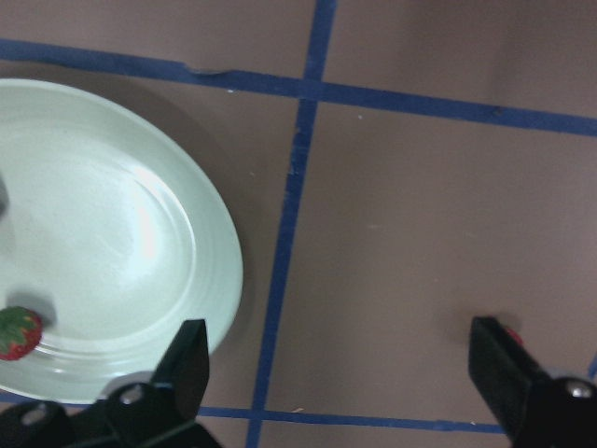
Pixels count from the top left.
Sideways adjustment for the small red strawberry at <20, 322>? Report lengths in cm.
Probably 17.7 cm left.
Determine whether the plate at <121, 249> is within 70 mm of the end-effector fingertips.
No
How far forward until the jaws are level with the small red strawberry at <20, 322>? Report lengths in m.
The small red strawberry at <20, 322>: 0.080 m.
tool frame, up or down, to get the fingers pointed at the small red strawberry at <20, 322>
Go down.
